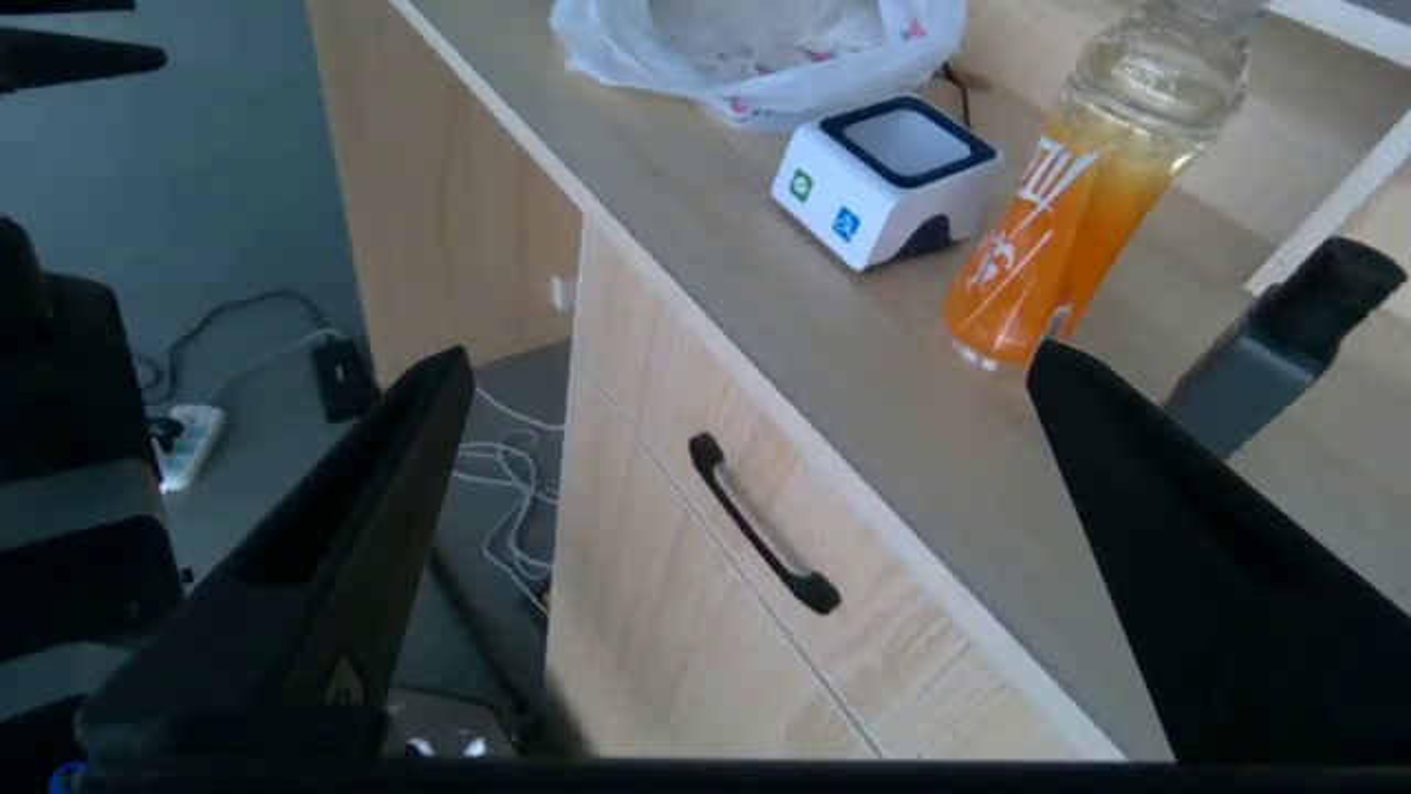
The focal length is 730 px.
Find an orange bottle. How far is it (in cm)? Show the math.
Location: (1059, 210)
Edges: (1045, 129), (1153, 208)
Span in the image = √((1153 − 1045)² + (208 − 129)²) = 134 px
Real span ≈ 6.0 cm
Distance = focal length × real span ÷ span in the image = 730 × 6.0 ÷ 134 = 32.7 cm
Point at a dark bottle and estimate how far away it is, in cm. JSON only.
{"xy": [1293, 342], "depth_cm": 29.8}
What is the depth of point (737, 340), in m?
0.387
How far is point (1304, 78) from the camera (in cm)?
53.9
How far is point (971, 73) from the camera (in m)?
0.744
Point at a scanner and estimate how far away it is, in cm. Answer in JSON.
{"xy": [887, 179], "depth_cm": 42.1}
